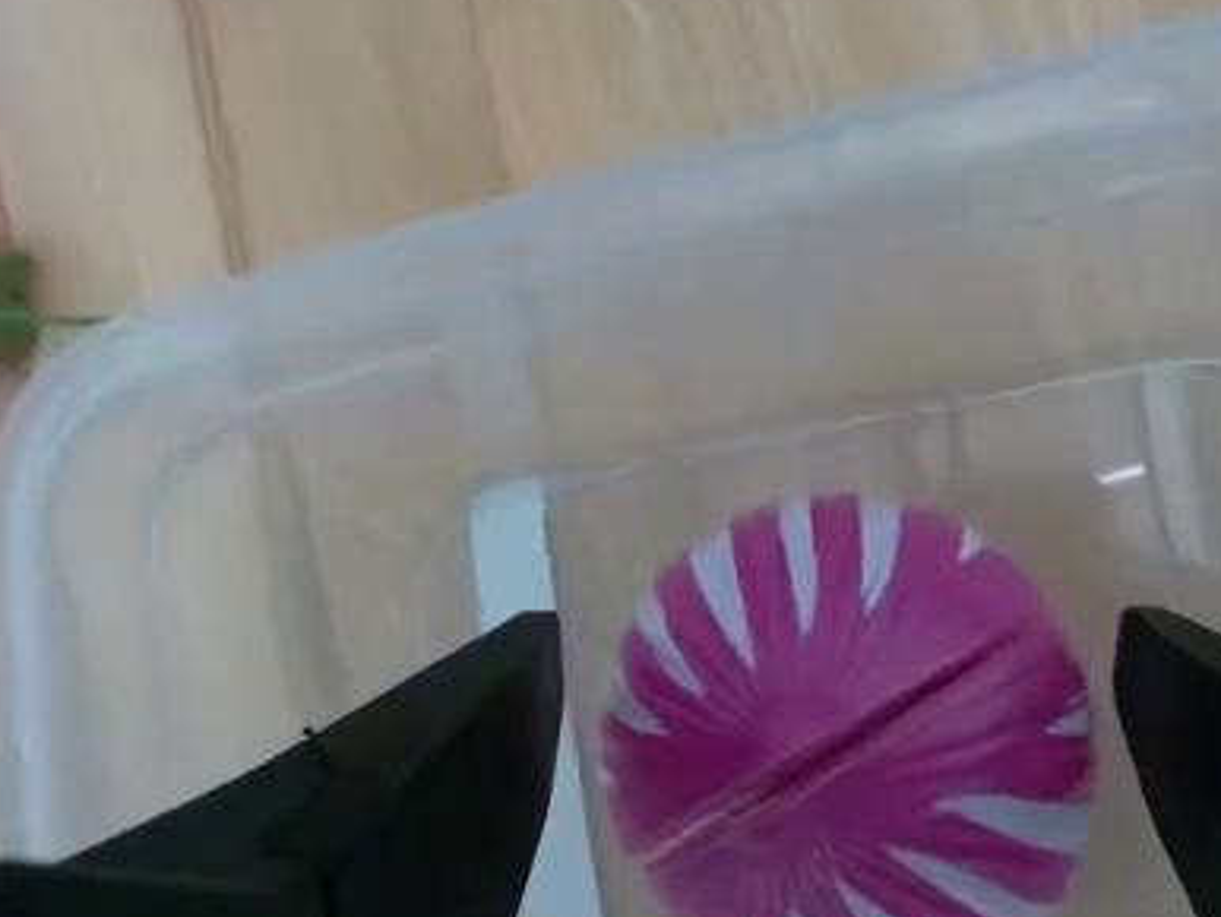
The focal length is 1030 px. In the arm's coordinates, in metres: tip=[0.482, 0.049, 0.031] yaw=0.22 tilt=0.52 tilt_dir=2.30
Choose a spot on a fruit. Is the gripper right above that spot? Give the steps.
Fruit: at (846, 738)
Going straight down, the gripper lands at: (835, 652)
Error right in the image ≈ 0.002 m
Error up in the image ≈ -0.008 m
Image right, in the arm's axes = (cos(yaw), sin(yaw)) = (cos(0.22), sin(0.22)) = (0.976, 0.218)
Image up, in the arm's axes = (-sin(yaw), cos(yaw)) = (-0.218, 0.976)
Move = error right × image right + error up × image up = 0.002 × (0.976, 0.218) + (-0.008) × (-0.218, 0.976) = (0.004, -0.007) m
Target = tip + move = (0.482, 0.049) + (0.004, -0.007) = (0.486, 0.042) m
Distance to move = √(0.004² + (-0.007)²) = 0.008 m
Lined up (within 0.02 m)? 0.008 < 0.02, so yes
